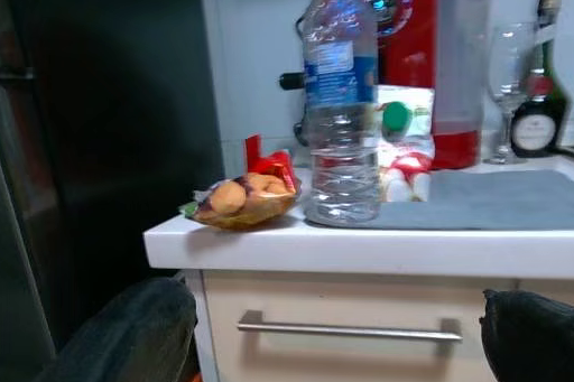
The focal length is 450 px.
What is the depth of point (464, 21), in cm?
62.9
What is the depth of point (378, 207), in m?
0.428
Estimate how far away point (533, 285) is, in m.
0.389
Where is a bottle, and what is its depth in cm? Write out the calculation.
Location: (340, 22)
Opposite edges: (308, 110), (374, 109)
Span in pixels = √((374 - 308)² + (110 - 109)²) = 66 px
Real span ≈ 5.9 cm
Depth = focal length · real span / span in pixels = 450 · 5.9 / 66 = 40.2 cm
